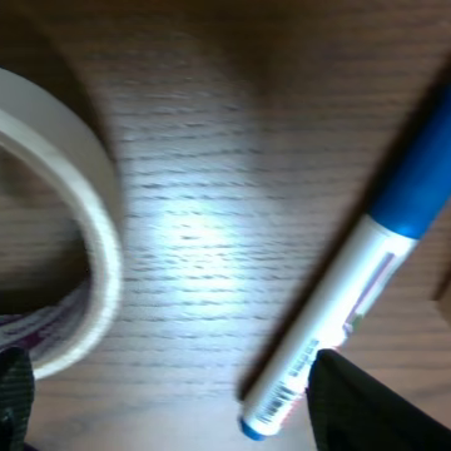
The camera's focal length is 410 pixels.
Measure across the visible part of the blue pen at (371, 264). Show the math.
Physical size ~ 1.6 cm
Edges: (343, 245), (390, 277)
Size in the image = sqrt((390 - 343)**2 + (277 - 245)**2) = 57 px
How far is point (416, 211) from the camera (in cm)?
10.6
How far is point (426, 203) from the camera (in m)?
0.105
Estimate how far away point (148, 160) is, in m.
0.112
